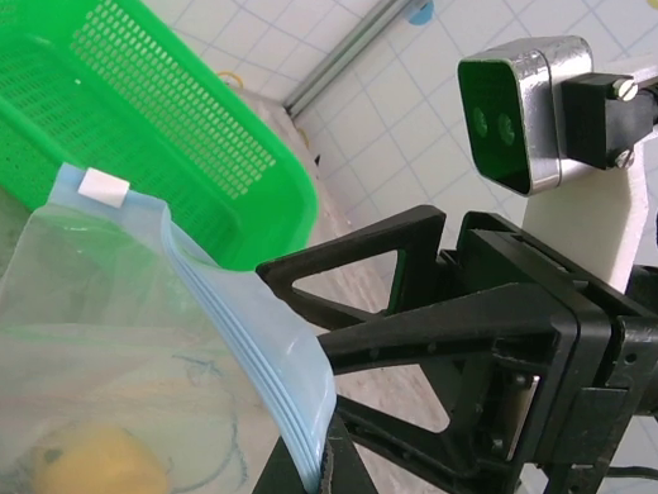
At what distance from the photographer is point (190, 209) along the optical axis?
53.5cm

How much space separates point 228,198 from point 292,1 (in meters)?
0.351

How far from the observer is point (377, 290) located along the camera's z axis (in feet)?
2.489

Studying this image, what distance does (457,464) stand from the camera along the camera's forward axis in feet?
0.459

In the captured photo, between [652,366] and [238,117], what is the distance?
487 millimetres

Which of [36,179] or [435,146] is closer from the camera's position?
[36,179]

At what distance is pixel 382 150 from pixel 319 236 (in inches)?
9.40

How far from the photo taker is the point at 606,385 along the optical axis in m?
0.130

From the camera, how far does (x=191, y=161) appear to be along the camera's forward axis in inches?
22.33

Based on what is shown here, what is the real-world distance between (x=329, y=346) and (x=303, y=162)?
2.333 feet

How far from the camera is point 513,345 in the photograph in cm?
12.8

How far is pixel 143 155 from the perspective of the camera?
52.9 cm

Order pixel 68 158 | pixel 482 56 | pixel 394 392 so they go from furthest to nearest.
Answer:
pixel 394 392 → pixel 68 158 → pixel 482 56

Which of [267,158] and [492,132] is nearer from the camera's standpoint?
[492,132]

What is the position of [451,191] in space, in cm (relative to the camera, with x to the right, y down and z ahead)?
(19.5, -8.8, 80.9)

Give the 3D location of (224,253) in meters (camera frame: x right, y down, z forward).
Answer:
(-0.113, 0.008, 0.533)

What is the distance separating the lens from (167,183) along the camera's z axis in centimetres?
53.2

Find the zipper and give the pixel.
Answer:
(235,323)
